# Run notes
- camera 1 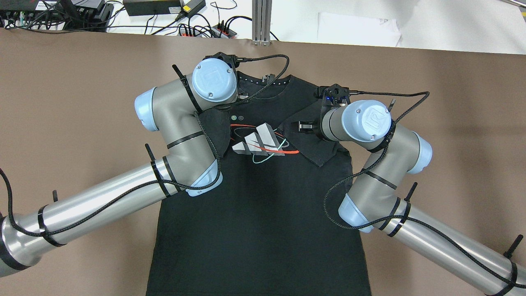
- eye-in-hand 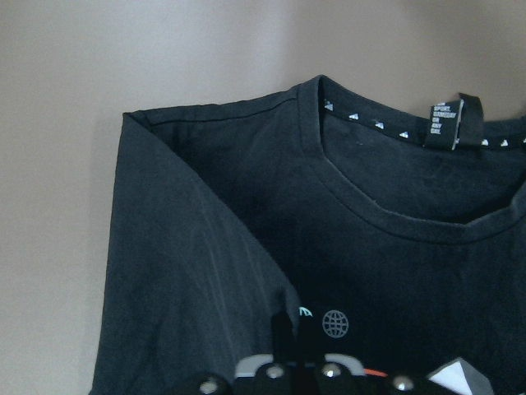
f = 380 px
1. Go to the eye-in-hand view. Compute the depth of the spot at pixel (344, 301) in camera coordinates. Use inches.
around 9 in
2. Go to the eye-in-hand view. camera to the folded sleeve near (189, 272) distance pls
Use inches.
around 8 in
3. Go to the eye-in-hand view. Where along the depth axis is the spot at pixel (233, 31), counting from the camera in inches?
around 13 in
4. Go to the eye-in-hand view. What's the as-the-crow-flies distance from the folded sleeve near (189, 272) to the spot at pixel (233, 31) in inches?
around 8 in
